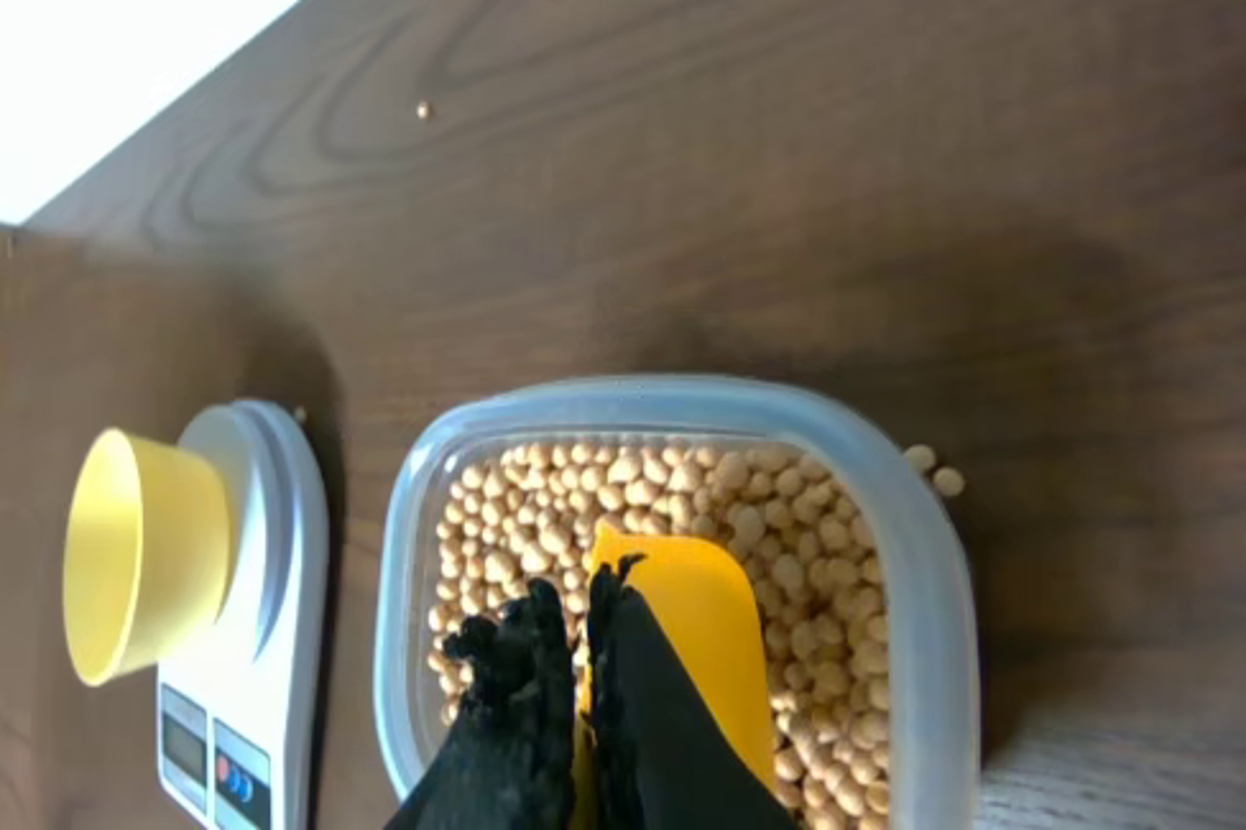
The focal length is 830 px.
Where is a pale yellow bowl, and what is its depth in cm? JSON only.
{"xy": [149, 550], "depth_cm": 35.7}
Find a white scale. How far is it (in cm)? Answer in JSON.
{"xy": [241, 672], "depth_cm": 40.0}
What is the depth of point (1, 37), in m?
0.601
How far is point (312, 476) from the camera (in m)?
0.403
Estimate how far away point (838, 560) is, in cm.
17.1
